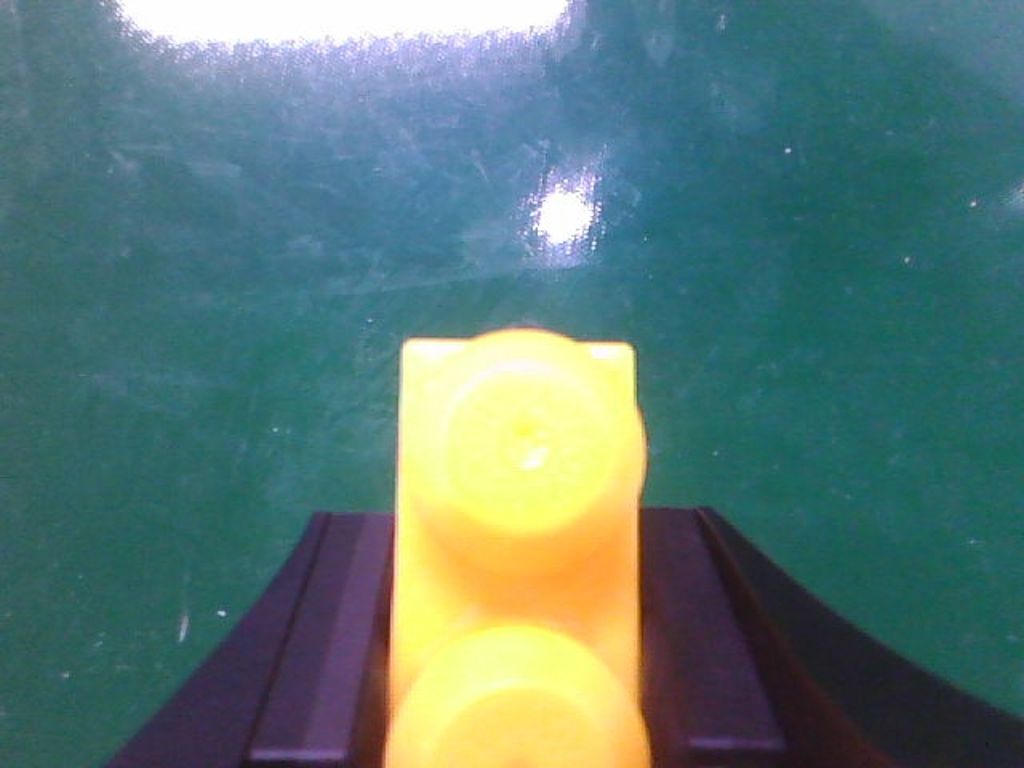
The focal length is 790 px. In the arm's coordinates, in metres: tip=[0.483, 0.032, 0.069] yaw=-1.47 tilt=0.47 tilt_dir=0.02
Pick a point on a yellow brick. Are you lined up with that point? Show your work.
Yellow brick: pixel (519, 528)
Spot straight below the gripper: (512, 557)
Offset right in the picture ≈ -0.002 m
Offset up in the picture ≈ 0.008 m
Picture right, in the arm's axes = (cos(yaw), sin(yaw)) = (cos(-1.47), sin(-1.47)) = (0.101, -0.995)
Picture up, in the arm's axes = (-sin(yaw), cos(yaw)) = (0.995, 0.101)
Move = offset right × picture right + offset up × picture up = -0.002 × (0.101, -0.995) + 0.008 × (0.995, 0.101) = (0.008, 0.003) m
New position = tip + move = (0.483, 0.032) + (0.008, 0.003) = (0.491, 0.035) m
Length of the move = √(0.008² + 0.003²) = 0.009 m
Lined up (within 0.02 m)? 0.009 < 0.02, so yes
